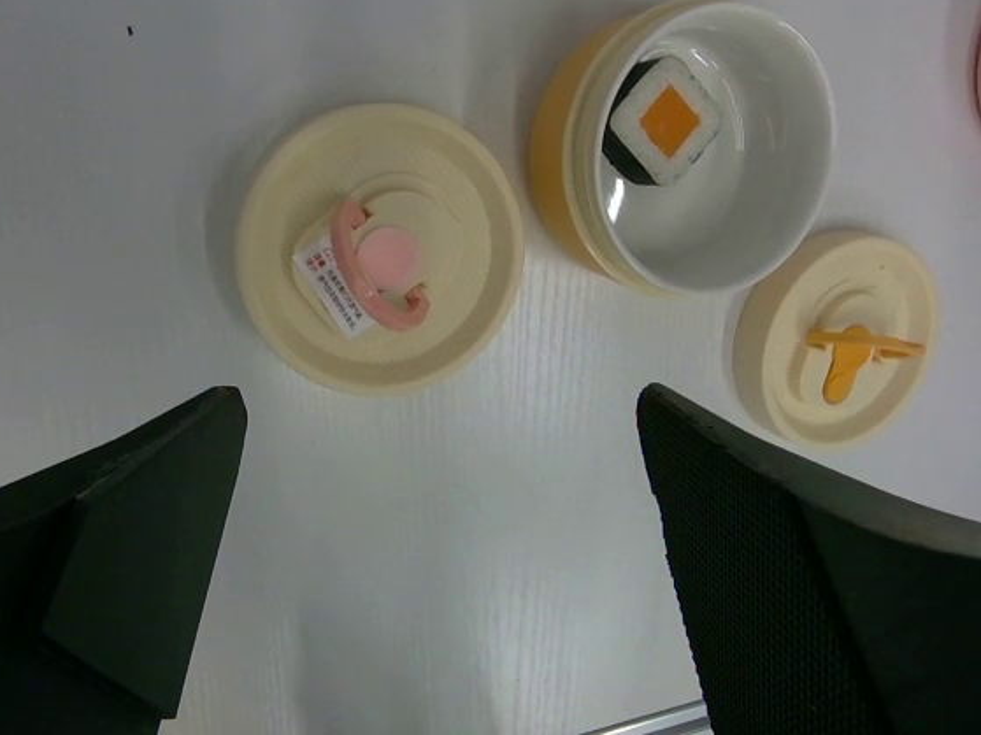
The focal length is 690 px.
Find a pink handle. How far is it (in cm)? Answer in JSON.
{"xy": [348, 218], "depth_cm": 25.1}
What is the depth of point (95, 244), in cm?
24.9
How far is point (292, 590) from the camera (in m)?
0.31
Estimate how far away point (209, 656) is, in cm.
30.2
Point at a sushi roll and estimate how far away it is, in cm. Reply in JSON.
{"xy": [664, 120], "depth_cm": 26.8}
